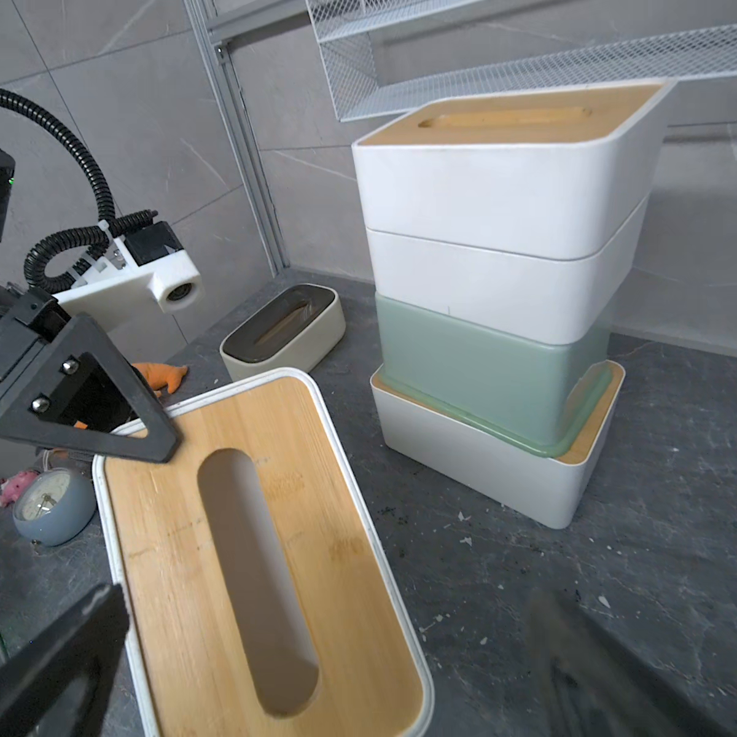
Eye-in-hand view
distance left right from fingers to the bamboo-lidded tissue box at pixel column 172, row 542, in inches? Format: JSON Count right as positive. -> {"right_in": -3.0}
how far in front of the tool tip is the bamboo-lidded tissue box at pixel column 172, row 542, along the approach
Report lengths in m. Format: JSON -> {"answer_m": 0.079}
